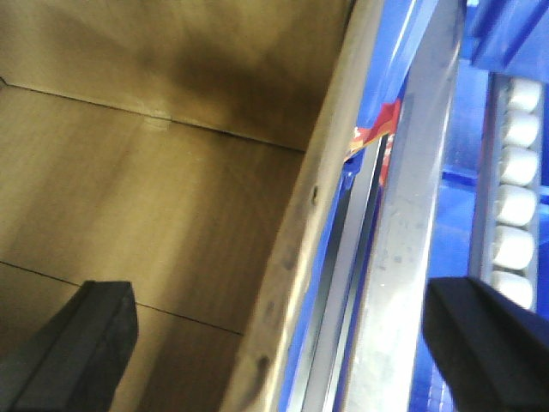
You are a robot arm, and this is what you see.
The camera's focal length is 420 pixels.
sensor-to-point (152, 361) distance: 0.280 m.
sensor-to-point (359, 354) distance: 0.264 m.
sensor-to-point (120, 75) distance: 0.327 m.
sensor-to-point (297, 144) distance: 0.343 m.
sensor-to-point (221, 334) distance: 0.289 m.
